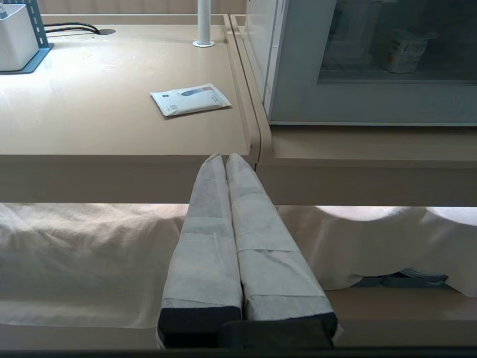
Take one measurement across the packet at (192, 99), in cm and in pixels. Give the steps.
True size ≈ 12.1 cm
Edges: (158, 104), (223, 95)
Size in the image = √((223 − 158)² + (104 − 95)²) = 66 px
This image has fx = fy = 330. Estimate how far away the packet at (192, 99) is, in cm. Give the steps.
Distance = focal length × true size / size in the image = 330 × 12.1 / 66 = 60.5 cm
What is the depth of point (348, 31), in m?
0.413
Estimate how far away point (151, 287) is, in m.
0.777
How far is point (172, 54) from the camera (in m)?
0.767
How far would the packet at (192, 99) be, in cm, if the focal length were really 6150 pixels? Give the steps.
Distance = focal length × true size / size in the image = 6150 × 12.1 / 66 = 1127.5 cm
